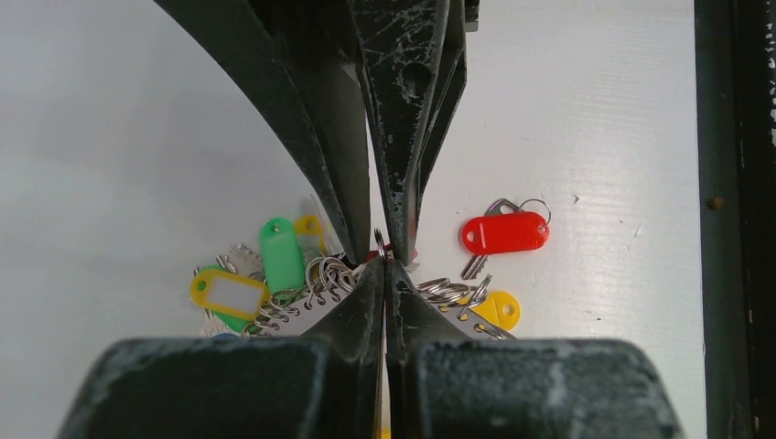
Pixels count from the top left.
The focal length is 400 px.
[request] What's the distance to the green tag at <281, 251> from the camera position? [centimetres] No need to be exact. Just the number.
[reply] 22
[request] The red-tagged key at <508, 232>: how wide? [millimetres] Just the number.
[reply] 21
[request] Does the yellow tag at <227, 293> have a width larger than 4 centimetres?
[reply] no
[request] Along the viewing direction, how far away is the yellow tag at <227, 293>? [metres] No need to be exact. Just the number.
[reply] 0.22
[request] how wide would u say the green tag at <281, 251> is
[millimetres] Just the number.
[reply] 21
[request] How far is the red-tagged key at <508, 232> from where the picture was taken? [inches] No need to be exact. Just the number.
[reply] 9
